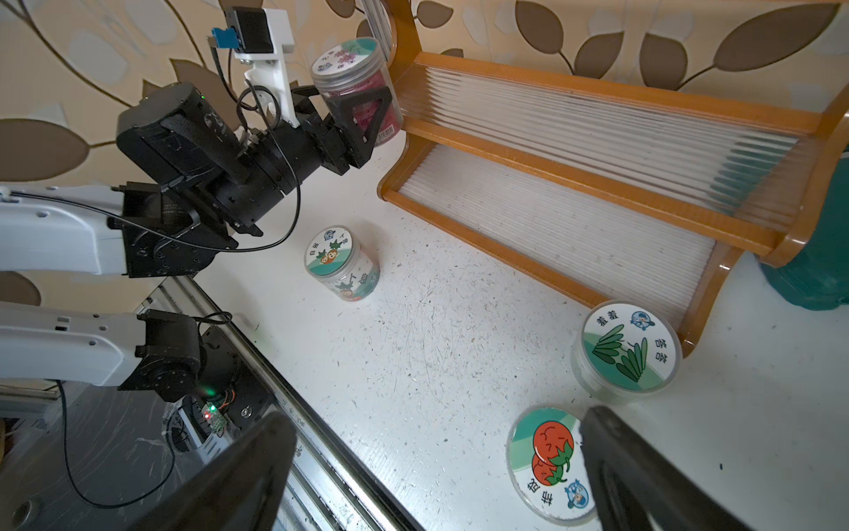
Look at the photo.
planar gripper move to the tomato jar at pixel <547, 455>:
Right by 0.099 m, down by 0.167 m
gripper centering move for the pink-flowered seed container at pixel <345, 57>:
Left by 0.102 m, up by 0.129 m
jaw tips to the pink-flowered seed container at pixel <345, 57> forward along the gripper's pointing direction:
0.335 m
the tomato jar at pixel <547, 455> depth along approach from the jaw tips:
0.097 m
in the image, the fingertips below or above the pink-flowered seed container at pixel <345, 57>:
Below
